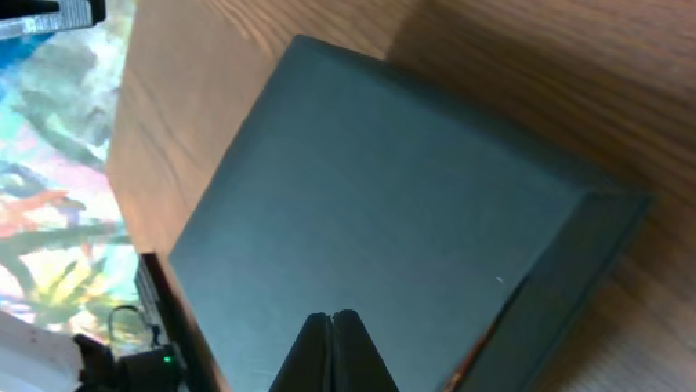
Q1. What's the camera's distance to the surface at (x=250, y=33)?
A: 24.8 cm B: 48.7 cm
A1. B

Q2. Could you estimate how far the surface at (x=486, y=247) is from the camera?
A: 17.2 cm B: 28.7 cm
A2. A

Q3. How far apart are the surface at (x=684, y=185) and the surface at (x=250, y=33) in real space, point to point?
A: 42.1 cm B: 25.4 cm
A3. A

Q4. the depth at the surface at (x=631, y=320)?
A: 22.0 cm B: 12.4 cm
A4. A

